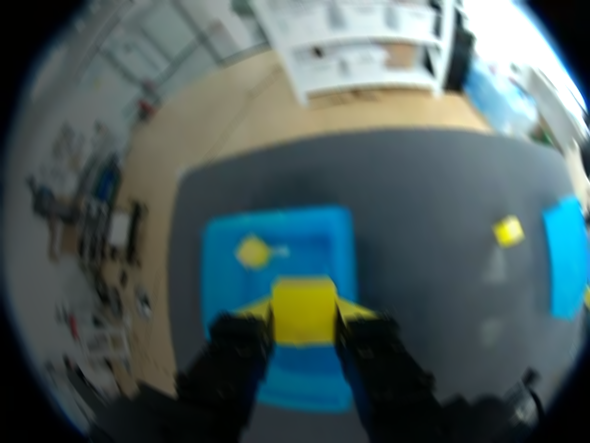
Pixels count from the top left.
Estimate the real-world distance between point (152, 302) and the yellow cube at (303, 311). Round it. approximately 183 centimeters
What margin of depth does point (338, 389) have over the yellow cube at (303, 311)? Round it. approximately 10 centimeters
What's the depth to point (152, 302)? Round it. approximately 121 centimeters
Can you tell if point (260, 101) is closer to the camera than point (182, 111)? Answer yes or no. yes
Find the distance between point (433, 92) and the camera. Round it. approximately 101 centimeters
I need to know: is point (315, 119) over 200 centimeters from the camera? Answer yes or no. no
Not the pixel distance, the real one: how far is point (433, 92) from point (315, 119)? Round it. approximately 102 centimeters
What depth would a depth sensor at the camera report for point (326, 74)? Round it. approximately 100 centimeters
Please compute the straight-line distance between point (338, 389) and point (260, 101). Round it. approximately 179 centimeters
